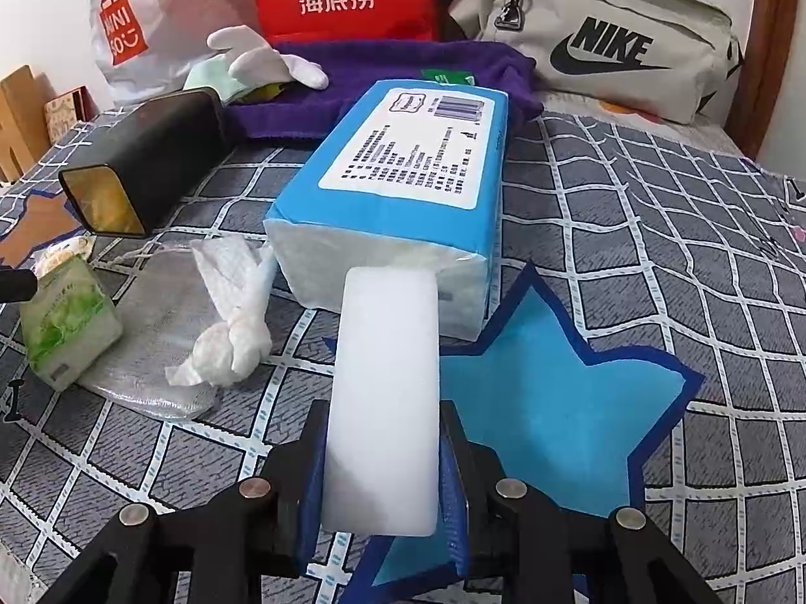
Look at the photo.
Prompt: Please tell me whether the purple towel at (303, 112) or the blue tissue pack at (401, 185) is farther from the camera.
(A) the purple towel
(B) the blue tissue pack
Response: A

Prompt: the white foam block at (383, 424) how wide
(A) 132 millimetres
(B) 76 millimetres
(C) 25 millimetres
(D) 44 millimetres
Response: C

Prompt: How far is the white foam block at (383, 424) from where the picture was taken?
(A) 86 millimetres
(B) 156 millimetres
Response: A

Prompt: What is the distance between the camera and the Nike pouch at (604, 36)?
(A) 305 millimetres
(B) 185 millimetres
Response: A

